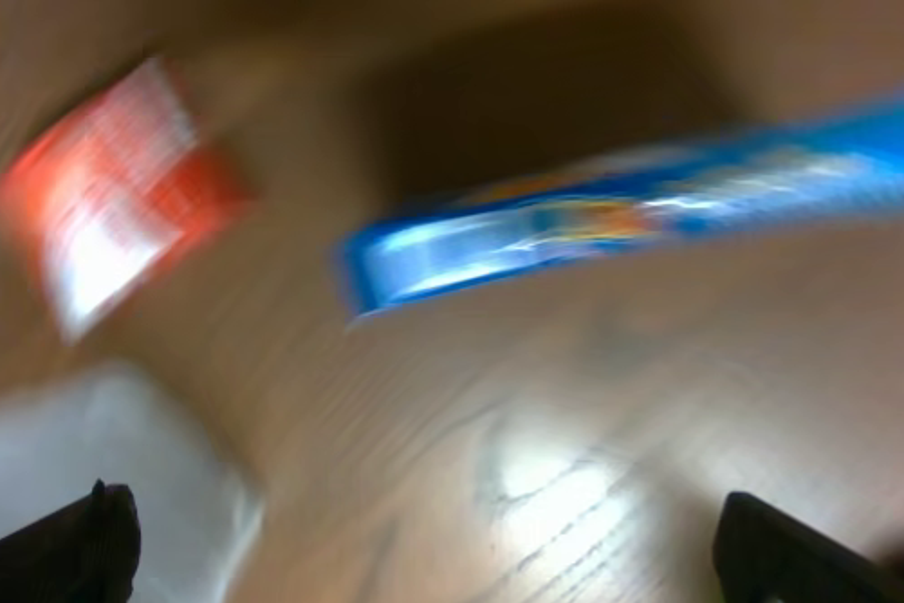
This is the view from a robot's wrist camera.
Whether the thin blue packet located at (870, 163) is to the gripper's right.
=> Yes
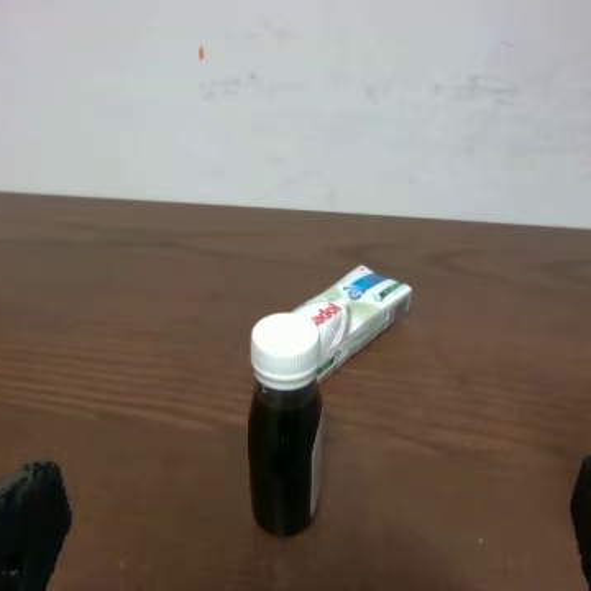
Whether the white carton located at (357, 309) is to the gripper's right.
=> Yes
